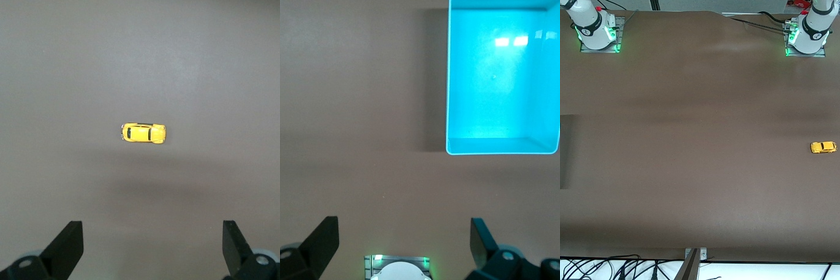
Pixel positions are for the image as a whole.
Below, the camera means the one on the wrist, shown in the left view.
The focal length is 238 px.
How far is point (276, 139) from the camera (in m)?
0.60
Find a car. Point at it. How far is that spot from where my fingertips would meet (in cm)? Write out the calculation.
Where the fingertips would meet: pixel (153, 225), depth ≈ 16.4 cm
Car: pixel (143, 132), depth ≈ 56.4 cm
Forward = object depth − fingertip depth = 56.4 − 16.4 = 40.0 cm
Right of the fingertips ≈ -4.9 cm
Down from the fingertips ≈ -6.9 cm
Straight-line distance = √(forward² + right² + down²) = √(40.0² + (-4.9)² + (-6.9)²) = 40.9 cm
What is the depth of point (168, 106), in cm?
59.2
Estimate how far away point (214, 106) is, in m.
0.59
